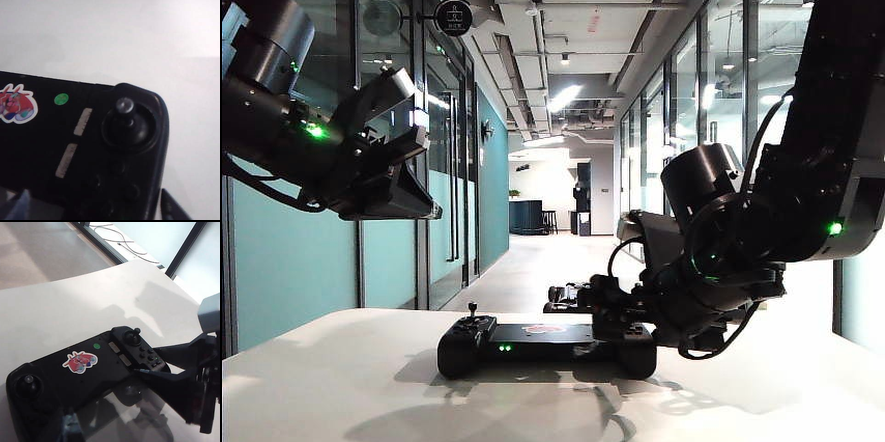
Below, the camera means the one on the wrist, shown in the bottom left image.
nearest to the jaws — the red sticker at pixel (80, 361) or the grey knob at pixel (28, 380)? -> the grey knob
